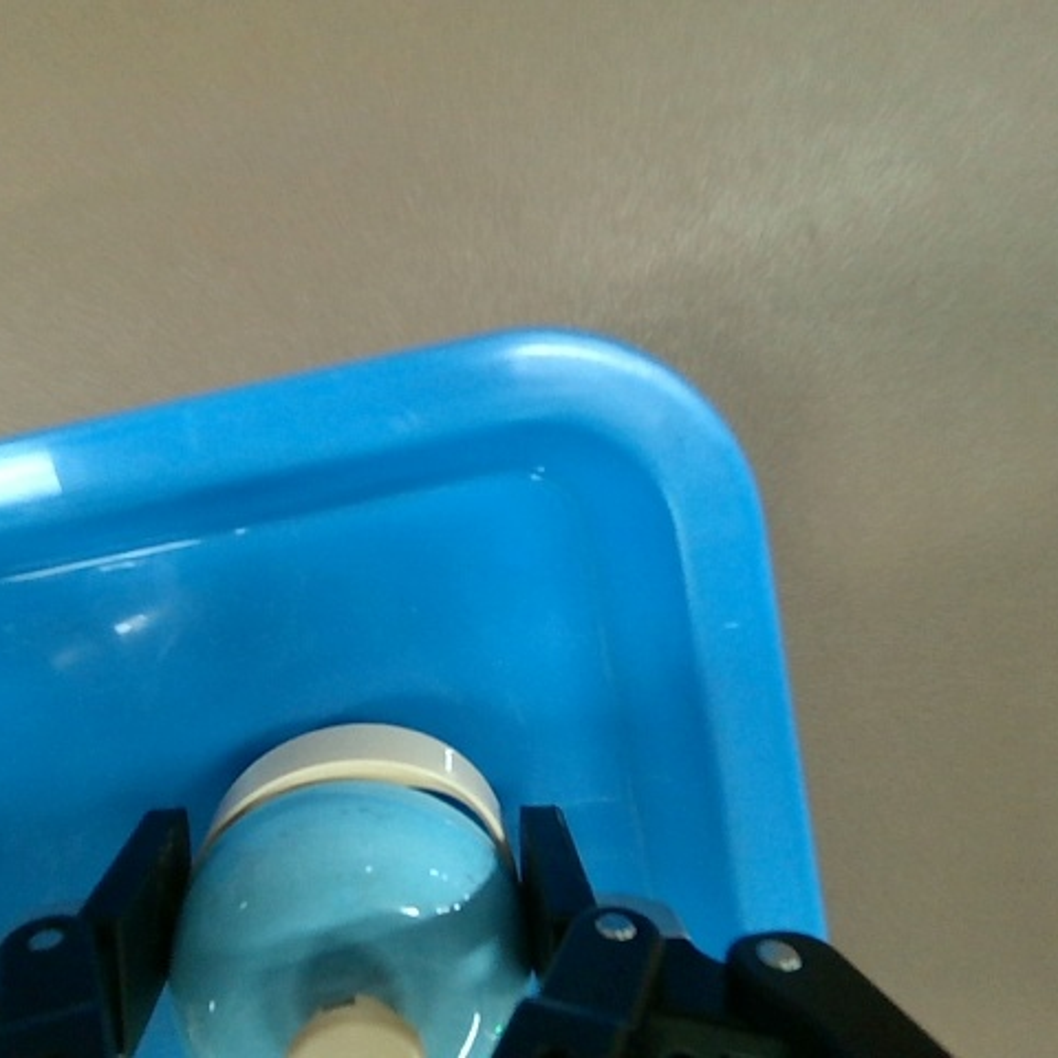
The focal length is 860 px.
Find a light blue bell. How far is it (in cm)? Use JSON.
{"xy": [349, 891], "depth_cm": 12.5}
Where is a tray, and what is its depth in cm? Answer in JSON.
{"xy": [250, 419], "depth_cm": 12.7}
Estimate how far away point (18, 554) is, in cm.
15.0
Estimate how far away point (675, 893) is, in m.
0.164
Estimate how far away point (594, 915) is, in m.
0.114
